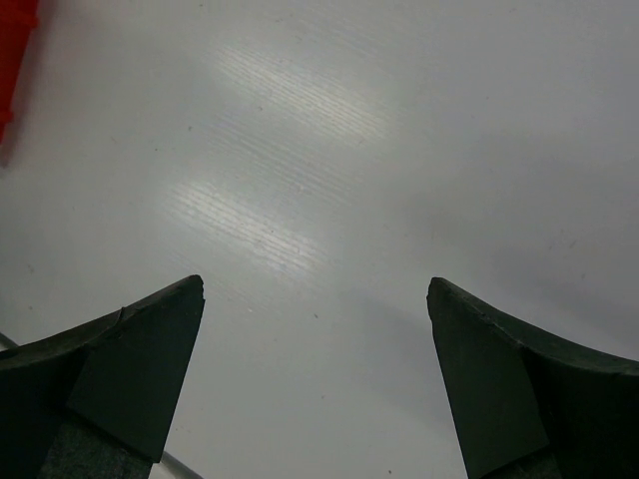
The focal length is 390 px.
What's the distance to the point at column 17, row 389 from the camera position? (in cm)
6.3cm

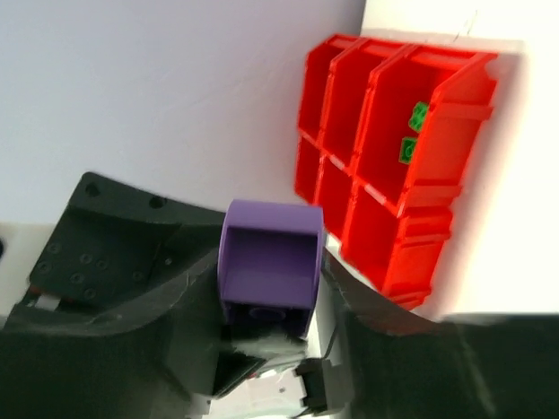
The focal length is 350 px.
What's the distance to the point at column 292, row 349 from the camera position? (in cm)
13.1cm

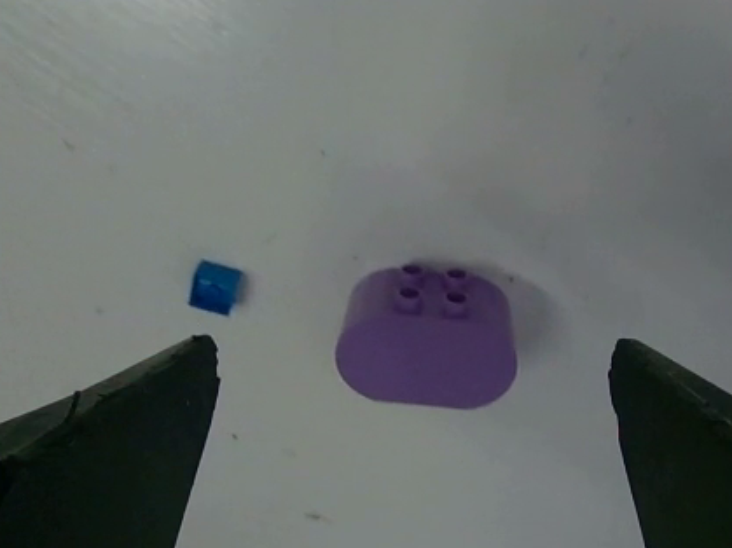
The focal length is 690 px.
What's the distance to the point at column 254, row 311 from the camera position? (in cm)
27.4cm

